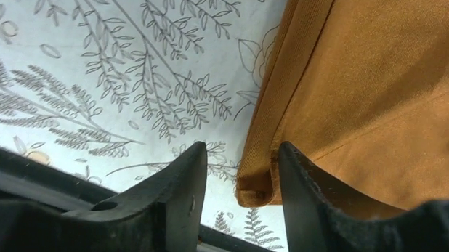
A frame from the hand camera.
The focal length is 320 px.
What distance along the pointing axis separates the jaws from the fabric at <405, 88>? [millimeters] 17 mm
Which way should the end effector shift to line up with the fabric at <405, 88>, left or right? right
